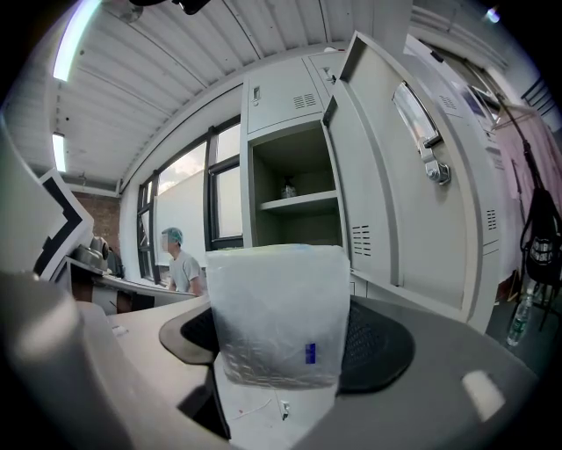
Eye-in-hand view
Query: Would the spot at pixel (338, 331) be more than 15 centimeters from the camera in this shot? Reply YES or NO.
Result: NO
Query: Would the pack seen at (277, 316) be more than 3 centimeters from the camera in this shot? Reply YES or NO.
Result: YES
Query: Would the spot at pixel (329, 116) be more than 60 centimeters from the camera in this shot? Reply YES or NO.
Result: NO
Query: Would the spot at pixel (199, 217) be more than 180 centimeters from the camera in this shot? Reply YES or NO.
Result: NO
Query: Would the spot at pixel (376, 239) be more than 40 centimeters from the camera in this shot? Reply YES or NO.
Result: NO
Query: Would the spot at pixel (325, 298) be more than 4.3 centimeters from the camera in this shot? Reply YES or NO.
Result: YES
